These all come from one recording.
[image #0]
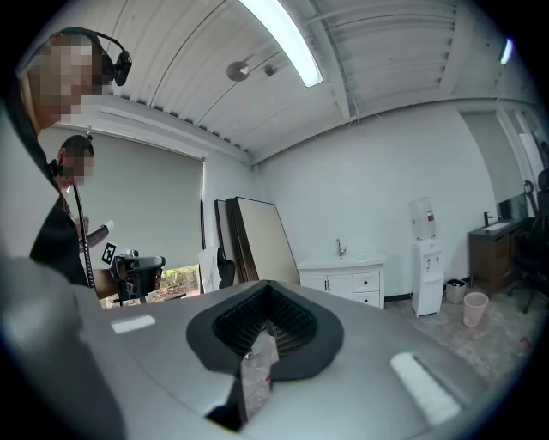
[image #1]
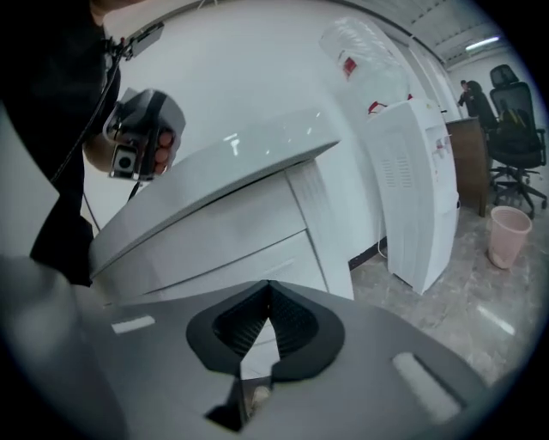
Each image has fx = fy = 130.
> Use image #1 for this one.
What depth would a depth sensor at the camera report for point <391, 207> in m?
0.46
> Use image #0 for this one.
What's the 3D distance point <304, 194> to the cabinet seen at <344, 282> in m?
1.47
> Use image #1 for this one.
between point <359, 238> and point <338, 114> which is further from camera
point <359, 238>
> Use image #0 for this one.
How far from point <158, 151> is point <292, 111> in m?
2.08
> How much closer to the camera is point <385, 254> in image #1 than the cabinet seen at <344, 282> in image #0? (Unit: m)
0.57
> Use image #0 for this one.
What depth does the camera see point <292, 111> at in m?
1.64
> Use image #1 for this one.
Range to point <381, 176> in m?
0.45
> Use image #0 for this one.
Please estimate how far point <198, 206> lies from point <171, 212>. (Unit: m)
0.43
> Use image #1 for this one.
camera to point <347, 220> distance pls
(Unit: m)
0.68
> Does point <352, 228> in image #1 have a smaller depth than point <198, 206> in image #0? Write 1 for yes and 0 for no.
1
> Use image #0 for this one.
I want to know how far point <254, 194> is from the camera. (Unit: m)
2.63
